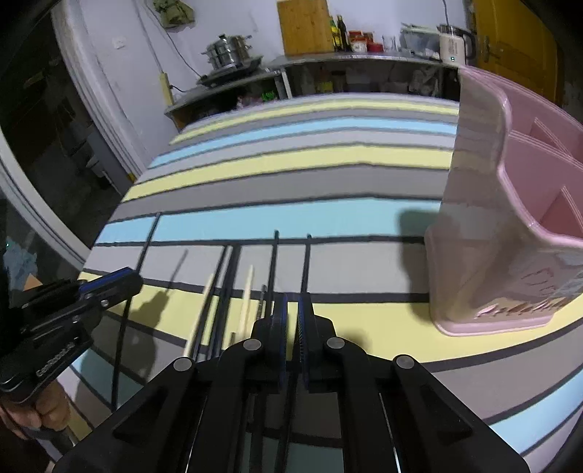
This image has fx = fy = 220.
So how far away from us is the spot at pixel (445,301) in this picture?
Around 0.117 m.

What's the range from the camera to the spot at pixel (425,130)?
Around 0.272 m.

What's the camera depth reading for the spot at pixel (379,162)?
Around 0.239 m.

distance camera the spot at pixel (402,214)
Around 0.189 m.

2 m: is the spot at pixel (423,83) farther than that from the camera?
Nope.

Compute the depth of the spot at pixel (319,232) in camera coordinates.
Around 0.199 m.

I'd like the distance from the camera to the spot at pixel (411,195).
Around 0.200 m.

